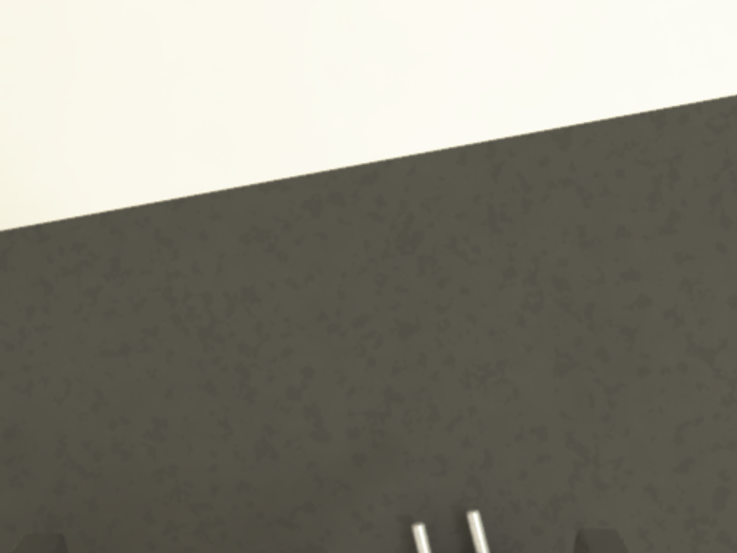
Between pixel 411,375 and pixel 545,425, what's the distance (centimetres)? A rough figure will do. Just the number. Answer: 5
Is pixel 659,227 in excess of 50 centimeters from the lens? Return a boolean. Answer: False
depth from camera for pixel 411,375
Report lengths in centimetres. A rough figure will do. Just the number. Answer: 20
Is pixel 68,43 farther from the camera than pixel 545,425, or is it the other way around? Answer: pixel 68,43
From where this photo was taken, how far away is pixel 278,183 (centimetres)? A rough figure will do. Just the number. Answer: 22
distance from camera to pixel 503,174 (centimetres)? A rough figure will do. Just the number. Answer: 21
Would pixel 477,199 be more than 49 centimeters from the camera in this shot? Return a boolean. Answer: False
